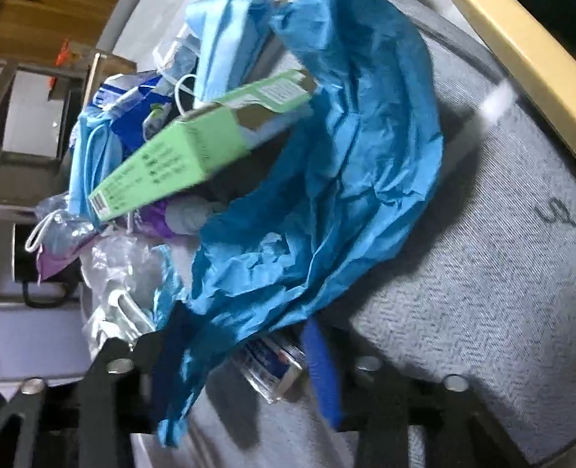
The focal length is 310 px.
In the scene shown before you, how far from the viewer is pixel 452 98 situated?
3.49 inches

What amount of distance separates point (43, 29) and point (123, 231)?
1.588m

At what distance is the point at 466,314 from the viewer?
85mm

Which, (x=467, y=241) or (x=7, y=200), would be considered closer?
(x=467, y=241)

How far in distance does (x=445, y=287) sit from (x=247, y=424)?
126mm

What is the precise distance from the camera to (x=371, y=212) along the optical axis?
9.2 cm

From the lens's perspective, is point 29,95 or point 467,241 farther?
point 29,95

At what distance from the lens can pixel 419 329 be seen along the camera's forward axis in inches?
3.76

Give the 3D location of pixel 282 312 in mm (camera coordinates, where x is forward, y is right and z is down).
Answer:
(109, -2, 29)

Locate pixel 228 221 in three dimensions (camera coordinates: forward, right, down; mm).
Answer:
(121, -24, -5)

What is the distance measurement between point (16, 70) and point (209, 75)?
835 millimetres

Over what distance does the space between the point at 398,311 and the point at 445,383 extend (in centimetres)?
3.3

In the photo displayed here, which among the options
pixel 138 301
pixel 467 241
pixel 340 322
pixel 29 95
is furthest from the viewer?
pixel 29 95

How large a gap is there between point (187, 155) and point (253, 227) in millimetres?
52

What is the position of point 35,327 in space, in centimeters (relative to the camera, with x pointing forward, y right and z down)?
(52.0, -59.6, 23.2)

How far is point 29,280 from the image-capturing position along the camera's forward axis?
0.282 meters

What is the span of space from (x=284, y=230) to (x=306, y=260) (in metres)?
0.014

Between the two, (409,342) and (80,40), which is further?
(80,40)

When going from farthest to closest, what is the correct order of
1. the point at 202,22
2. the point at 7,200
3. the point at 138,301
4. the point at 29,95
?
the point at 29,95 → the point at 7,200 → the point at 138,301 → the point at 202,22

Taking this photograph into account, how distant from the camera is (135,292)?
0.191 m

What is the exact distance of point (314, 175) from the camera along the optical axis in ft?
0.329

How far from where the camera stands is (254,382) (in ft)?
0.416

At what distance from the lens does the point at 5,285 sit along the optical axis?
50.2 cm
